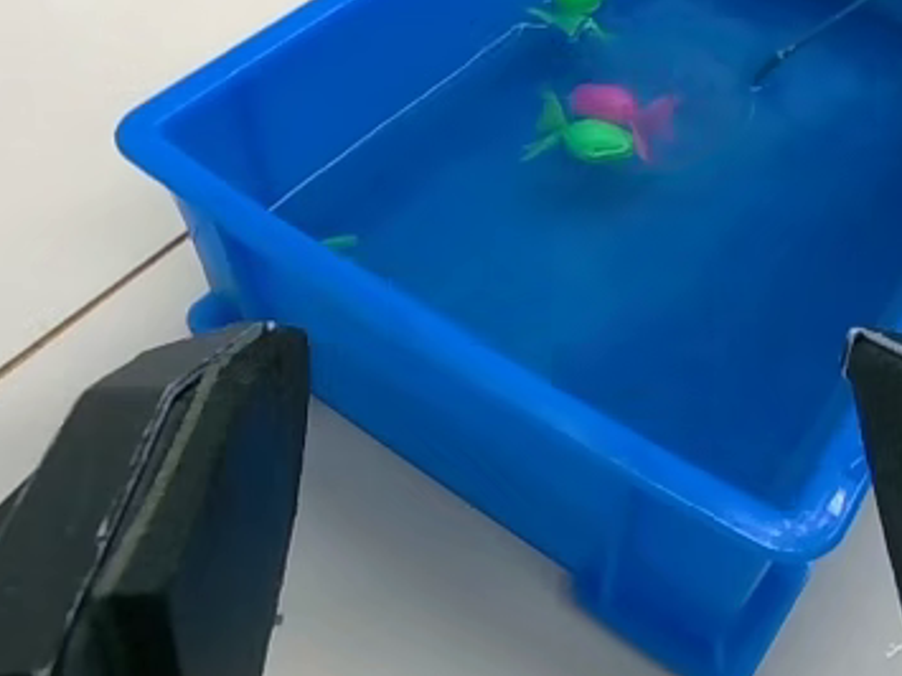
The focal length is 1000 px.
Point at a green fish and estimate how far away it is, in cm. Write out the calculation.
Position in the image: (588, 138)
Opposite edges: (538, 125), (627, 129)
Size in pixels = √((627 - 538)² + (129 - 125)²) = 89 px
Actual size ≈ 2.8 cm
Depth = focal length · actual size / size in pixels = 1000 · 2.8 / 89 = 31.5 cm
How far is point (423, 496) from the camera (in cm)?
23.6
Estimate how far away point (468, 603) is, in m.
0.22
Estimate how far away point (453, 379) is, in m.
0.19
